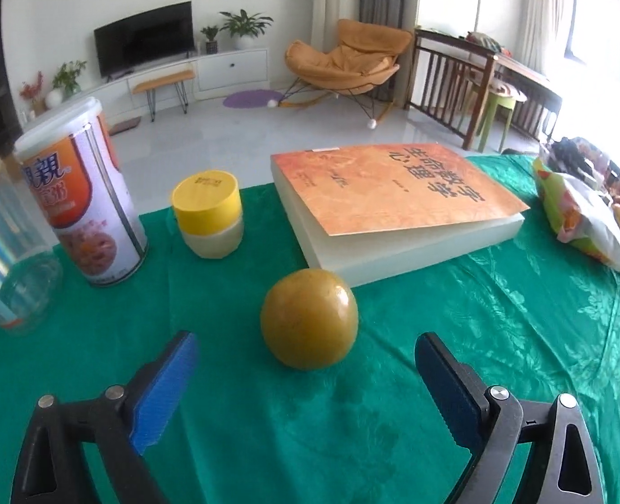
Question: What's the z-distance of the thick orange book at column 390, row 202 from the camera?
[A] 7 inches [B] 4 inches [C] 14 inches
Answer: A

Question: Estimate depth: the yellow lid at column 208, row 215.
[A] 2 inches [B] 4 inches [C] 3 inches [D] 6 inches
Answer: D

Question: What is the depth value of the tall can at column 80, row 193?
[A] 7 inches [B] 3 inches [C] 10 inches [D] 5 inches
Answer: D

Question: Distance of the yellow lid at column 208, row 215 relative to the green tablecloth at column 310, row 431?
[A] 21 inches [B] 8 inches [C] 5 inches [D] 13 inches
Answer: C

